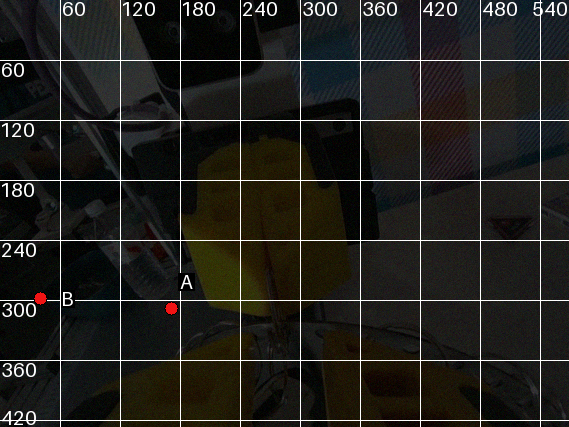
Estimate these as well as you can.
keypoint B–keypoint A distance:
33.1 centimeters
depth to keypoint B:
78.2 centimeters
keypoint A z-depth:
69.2 centimeters
